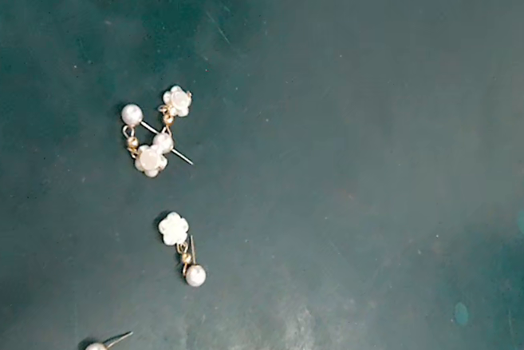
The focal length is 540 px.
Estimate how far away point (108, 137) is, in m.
0.207
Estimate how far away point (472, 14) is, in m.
0.354
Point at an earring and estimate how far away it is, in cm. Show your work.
Pixel: (173, 228)
Edge pixels: (169, 213), (195, 286)
Span in pixels = √((195 - 169)² + (286 - 213)²) = 77 px
Real span ≈ 2.9 cm
Distance = focal length × real span / span in pixels = 540 × 2.9 / 77 = 20.3 cm
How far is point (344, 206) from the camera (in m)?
0.267
